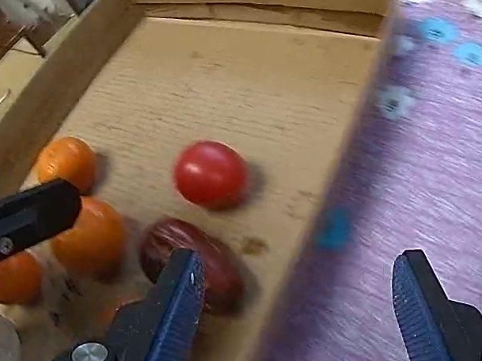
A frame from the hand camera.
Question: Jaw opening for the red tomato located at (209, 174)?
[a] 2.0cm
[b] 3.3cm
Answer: b

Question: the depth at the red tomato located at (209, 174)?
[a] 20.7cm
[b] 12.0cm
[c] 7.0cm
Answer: a

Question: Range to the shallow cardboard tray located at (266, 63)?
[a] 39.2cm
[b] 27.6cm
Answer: b

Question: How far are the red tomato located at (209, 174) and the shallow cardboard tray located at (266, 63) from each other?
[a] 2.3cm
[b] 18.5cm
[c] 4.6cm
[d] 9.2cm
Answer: d

